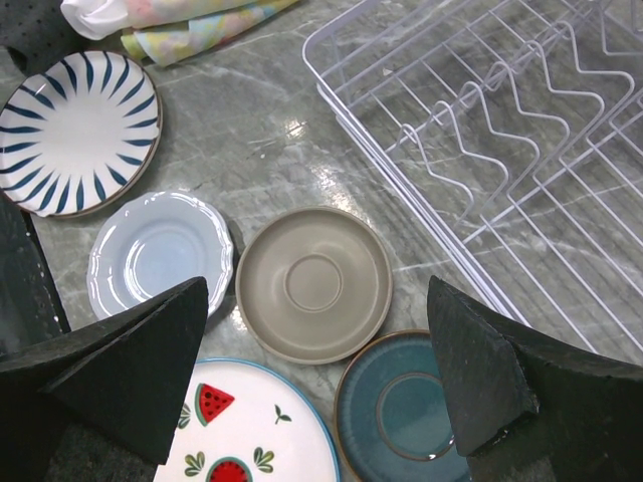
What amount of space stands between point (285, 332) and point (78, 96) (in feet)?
1.202

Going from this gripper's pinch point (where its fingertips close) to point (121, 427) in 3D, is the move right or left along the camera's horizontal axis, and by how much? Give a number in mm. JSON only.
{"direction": "left", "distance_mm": 42}

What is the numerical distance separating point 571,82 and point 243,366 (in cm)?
41.8

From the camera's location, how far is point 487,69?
405 millimetres

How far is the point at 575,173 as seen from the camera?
36.7 centimetres

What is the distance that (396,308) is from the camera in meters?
0.358

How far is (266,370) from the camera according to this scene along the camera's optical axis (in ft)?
1.117

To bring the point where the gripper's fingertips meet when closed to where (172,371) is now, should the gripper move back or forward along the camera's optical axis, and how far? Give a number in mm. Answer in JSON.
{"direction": "back", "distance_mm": 33}

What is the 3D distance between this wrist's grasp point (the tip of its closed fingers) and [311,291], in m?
0.219

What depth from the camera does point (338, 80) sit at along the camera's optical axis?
42.4 cm

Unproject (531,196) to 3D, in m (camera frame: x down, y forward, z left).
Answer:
(-0.040, 0.368, -0.189)

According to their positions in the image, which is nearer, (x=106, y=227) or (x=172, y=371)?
(x=172, y=371)

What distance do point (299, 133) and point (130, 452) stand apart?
1.181ft

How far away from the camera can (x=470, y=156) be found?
38.5cm

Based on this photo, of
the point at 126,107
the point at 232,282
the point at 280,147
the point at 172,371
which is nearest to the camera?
the point at 172,371

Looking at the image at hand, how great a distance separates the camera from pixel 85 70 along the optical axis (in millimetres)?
459

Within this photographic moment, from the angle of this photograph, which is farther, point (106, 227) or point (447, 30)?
point (447, 30)

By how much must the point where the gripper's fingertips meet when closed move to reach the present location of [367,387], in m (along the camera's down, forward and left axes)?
(0.108, 0.187, -0.038)

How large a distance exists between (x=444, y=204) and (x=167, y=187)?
28.6cm

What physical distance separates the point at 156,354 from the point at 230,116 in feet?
1.207

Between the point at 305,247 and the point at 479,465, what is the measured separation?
0.957 feet

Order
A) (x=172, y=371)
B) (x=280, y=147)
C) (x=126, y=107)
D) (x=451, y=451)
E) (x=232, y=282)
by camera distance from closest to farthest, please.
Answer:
(x=172, y=371), (x=451, y=451), (x=232, y=282), (x=280, y=147), (x=126, y=107)

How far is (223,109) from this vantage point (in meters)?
0.433

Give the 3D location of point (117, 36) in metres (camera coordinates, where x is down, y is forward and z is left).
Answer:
(-0.246, 0.475, 0.258)

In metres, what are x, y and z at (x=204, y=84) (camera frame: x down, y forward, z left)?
(-0.174, 0.444, 0.141)

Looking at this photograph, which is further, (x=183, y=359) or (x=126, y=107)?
(x=126, y=107)

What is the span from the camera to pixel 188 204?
0.390 meters
